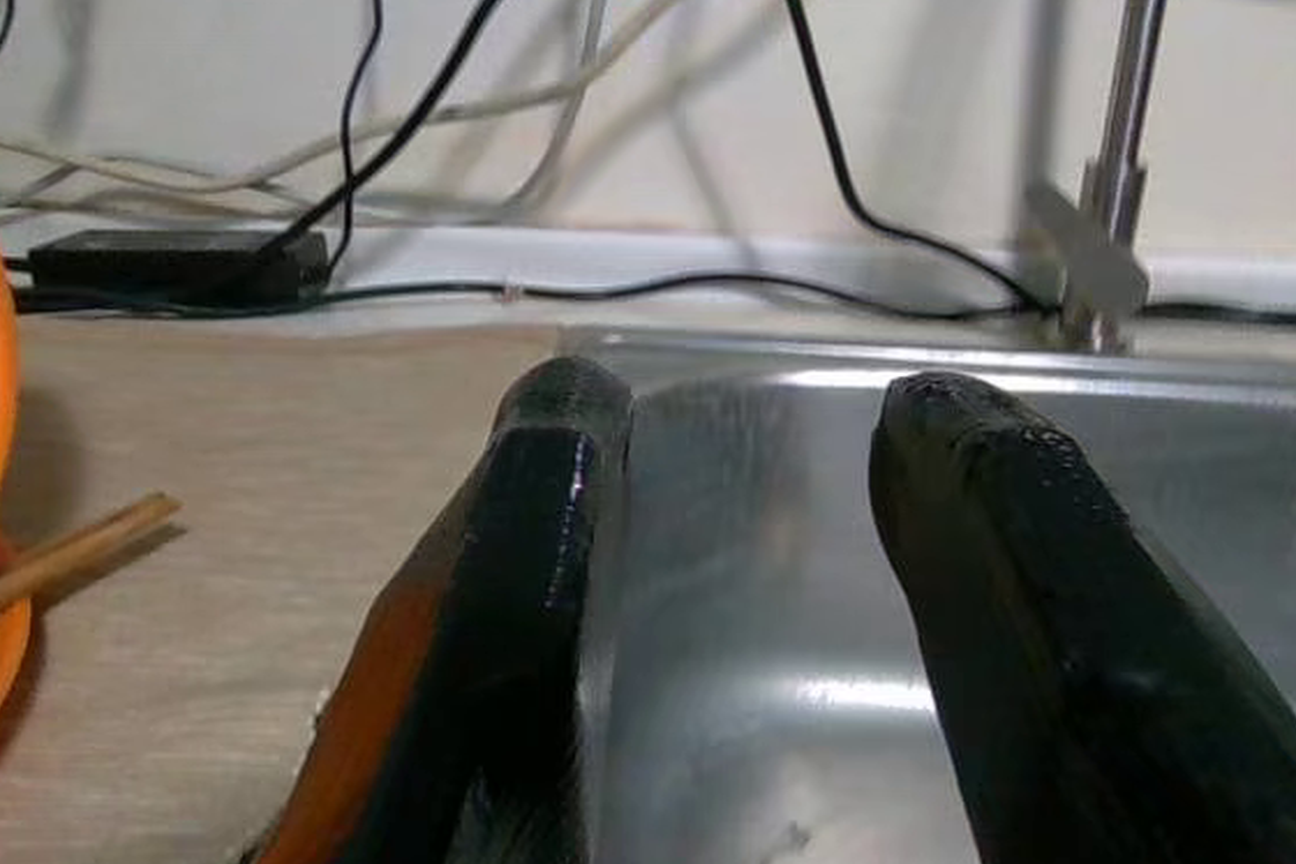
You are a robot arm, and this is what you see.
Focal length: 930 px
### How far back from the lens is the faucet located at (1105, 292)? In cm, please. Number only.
41.0

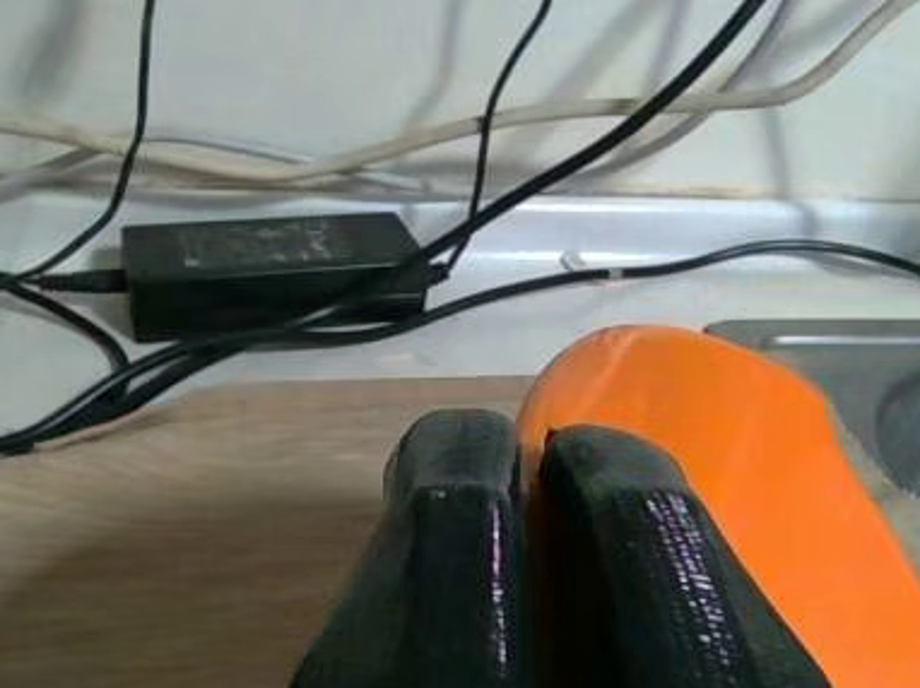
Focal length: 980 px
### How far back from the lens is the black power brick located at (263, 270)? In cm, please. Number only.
42.0

